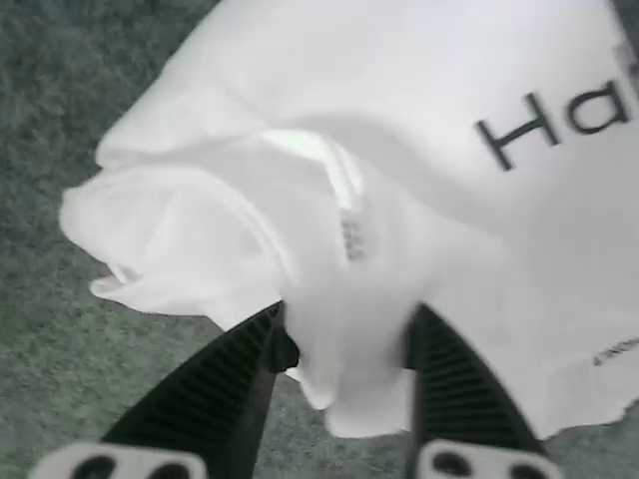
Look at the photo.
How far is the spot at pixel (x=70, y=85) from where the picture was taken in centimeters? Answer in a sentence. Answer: It's roughly 13.6 cm from the lens.
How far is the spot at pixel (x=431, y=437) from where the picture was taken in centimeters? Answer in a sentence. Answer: It's roughly 8.1 cm from the lens.
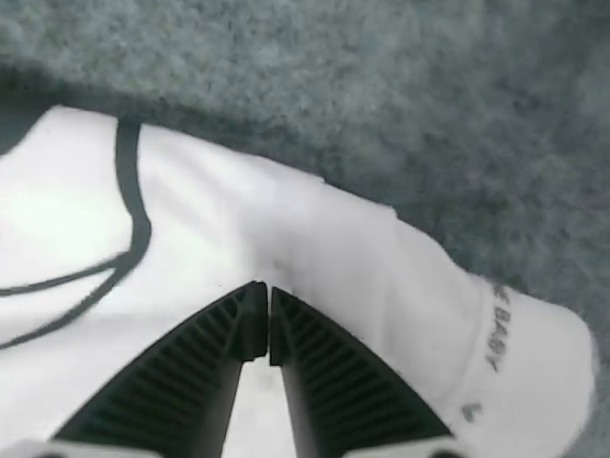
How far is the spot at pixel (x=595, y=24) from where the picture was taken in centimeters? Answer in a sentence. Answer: It's roughly 11.3 cm from the lens.
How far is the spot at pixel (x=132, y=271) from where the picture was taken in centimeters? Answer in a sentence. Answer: It's roughly 11.9 cm from the lens.
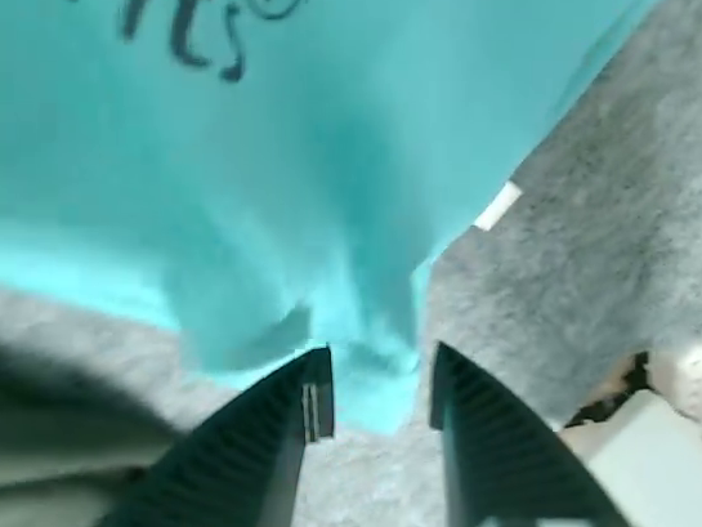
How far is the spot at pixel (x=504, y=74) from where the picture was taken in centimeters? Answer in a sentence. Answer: It's roughly 13.0 cm from the lens.
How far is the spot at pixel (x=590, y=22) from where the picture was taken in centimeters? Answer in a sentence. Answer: It's roughly 13.0 cm from the lens.
